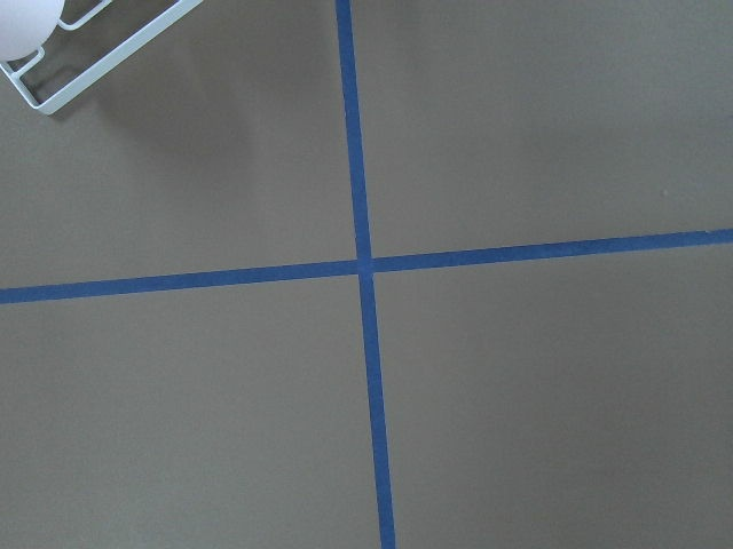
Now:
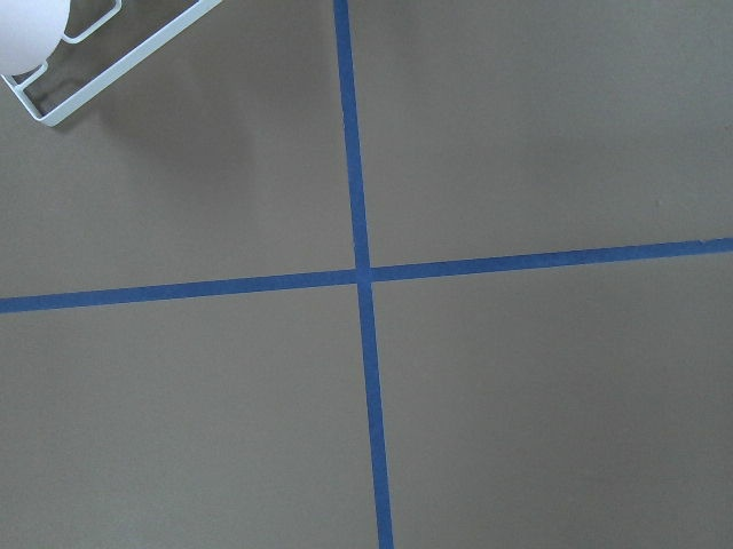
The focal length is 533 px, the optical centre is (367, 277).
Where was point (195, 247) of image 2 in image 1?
[194, 238]
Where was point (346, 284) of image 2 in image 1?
[347, 275]
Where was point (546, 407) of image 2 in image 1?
[549, 399]
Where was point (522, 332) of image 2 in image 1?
[525, 323]
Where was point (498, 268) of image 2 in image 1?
[501, 258]
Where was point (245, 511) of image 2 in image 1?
[245, 504]
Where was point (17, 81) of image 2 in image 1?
[13, 68]
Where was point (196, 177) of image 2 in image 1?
[195, 167]
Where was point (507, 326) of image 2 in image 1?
[510, 317]
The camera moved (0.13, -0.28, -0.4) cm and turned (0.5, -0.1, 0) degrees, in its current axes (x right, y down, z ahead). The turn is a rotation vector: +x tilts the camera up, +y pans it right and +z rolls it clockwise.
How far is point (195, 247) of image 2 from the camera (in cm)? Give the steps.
Match in image 1: (194, 238)
Lens distortion: small
With the camera's turn undone = (194, 238) rotated by (-0.5, 0.1, 0) degrees = (195, 243)
Parallax in y = 243 - 247 = -4 px, too small to triangulate
Estimated depth: about 36.8 cm
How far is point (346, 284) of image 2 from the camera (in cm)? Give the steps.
Match in image 1: (347, 275)
Lens distortion: small
With the camera's turn undone = (347, 275) rotated by (-0.5, 0.1, 0) degrees = (348, 280)
Parallax in y = 280 - 284 = -4 px, too small to triangulate
Estimated depth: about 36.7 cm
